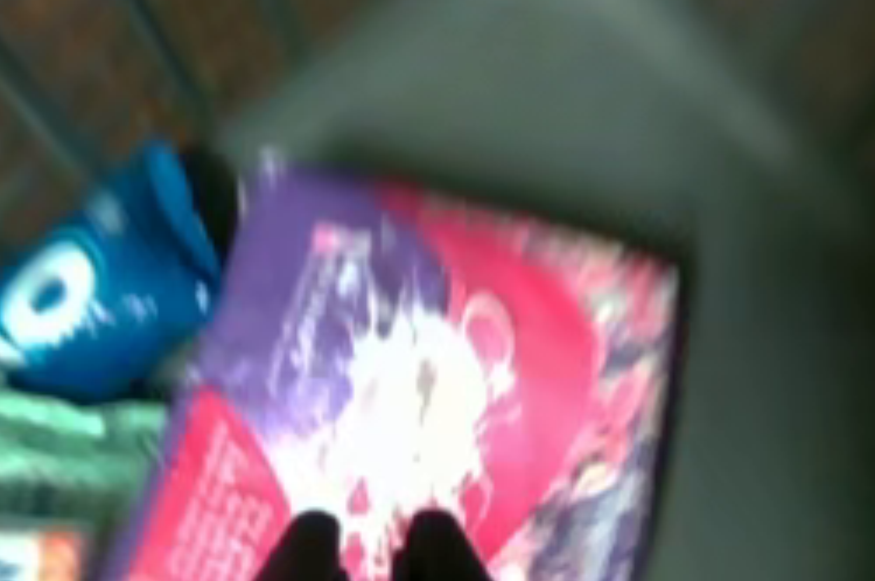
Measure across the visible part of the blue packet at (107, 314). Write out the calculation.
True span ≈ 4.9 cm
Edge pixels: (45, 238), (151, 368)
Span in the image = √((151 - 45)² + (368 - 238)²) = 168 px
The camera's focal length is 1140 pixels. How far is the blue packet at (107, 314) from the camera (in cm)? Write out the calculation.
Distance = focal length × true span / span in the image = 1140 × 4.9 / 168 = 33.2 cm
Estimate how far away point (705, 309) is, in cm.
35.7
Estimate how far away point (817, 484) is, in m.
0.337
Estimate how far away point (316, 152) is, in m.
0.380
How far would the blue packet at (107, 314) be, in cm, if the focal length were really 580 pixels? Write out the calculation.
Distance = focal length × true span / span in the image = 580 × 4.9 / 168 = 16.9 cm
